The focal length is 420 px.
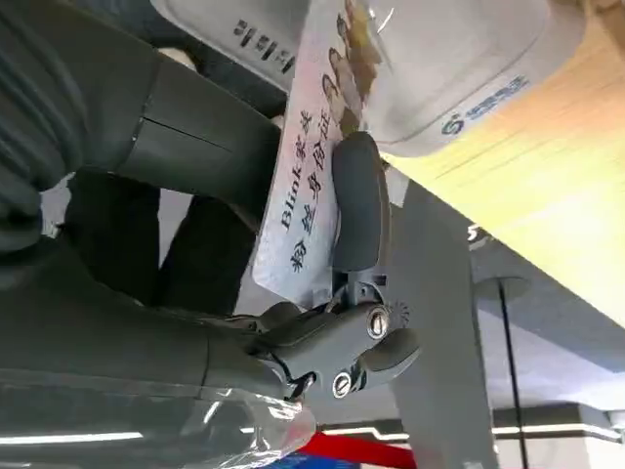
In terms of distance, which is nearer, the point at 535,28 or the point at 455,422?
the point at 535,28

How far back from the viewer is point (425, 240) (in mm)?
1192

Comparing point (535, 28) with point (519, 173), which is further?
point (519, 173)

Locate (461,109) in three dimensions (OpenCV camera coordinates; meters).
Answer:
(0.057, -0.048, 0.159)

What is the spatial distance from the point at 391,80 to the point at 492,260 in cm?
192.6

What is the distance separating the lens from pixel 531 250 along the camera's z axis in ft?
0.96

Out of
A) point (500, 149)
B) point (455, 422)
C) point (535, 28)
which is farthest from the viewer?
point (455, 422)

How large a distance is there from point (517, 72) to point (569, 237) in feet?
0.58

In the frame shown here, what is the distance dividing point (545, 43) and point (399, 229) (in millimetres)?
1152

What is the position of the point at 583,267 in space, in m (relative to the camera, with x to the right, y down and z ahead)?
(0.207, 0.025, 0.310)

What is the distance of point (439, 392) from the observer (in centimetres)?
96.2

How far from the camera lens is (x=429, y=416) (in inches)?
36.08

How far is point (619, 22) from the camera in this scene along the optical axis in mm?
68

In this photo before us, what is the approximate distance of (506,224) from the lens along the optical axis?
270mm

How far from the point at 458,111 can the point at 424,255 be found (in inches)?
40.85

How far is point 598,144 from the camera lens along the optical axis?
0.20 metres

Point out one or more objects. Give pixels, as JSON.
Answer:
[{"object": "card", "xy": [311, 166]}]

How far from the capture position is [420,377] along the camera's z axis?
97.9 cm
